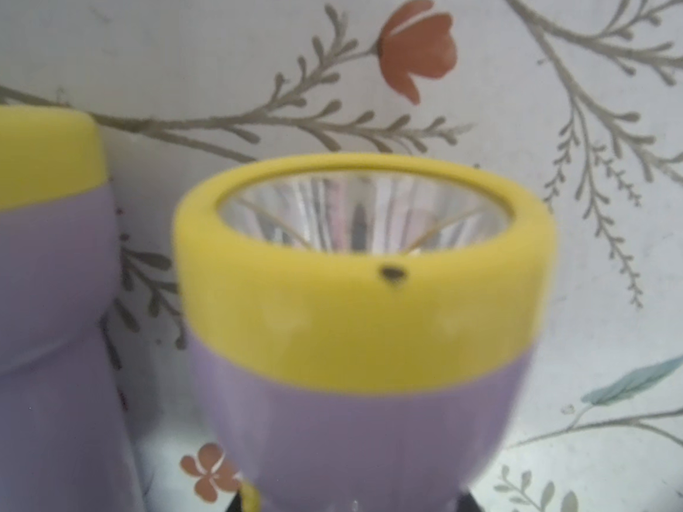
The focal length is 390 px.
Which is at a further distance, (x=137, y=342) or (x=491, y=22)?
(x=137, y=342)

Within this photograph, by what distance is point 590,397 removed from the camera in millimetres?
90

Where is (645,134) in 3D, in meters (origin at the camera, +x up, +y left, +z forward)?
(0.022, -0.059, 0.074)

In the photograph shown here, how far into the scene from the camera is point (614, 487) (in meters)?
0.096

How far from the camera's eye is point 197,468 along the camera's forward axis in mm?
101

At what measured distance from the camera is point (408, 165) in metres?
0.076

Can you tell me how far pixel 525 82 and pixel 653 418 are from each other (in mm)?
80

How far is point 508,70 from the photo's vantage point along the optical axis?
0.073 m

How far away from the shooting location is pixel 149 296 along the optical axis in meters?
0.089

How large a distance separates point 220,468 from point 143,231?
0.059 meters

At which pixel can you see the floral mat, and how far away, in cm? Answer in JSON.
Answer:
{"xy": [673, 220], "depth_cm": 7.8}

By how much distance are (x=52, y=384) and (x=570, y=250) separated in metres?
0.098

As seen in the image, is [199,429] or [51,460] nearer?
[51,460]

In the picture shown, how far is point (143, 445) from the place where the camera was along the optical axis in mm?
100

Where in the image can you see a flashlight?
[357, 340]

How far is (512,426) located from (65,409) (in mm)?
92

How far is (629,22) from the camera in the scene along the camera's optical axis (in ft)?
0.227

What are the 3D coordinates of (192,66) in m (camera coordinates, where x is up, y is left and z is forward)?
(0.033, 0.028, 0.076)
